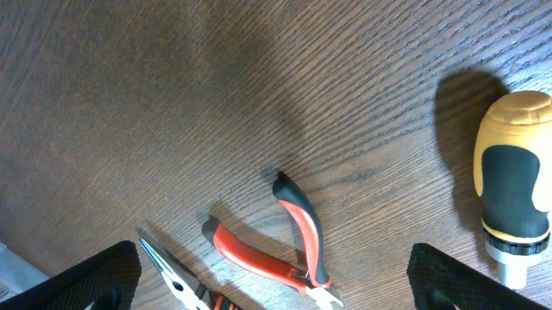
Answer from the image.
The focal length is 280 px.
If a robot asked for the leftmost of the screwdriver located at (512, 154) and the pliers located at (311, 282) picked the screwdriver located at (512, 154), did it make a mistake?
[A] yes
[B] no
[A] yes
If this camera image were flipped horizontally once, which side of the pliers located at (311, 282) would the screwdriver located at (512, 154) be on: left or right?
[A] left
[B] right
[A] left
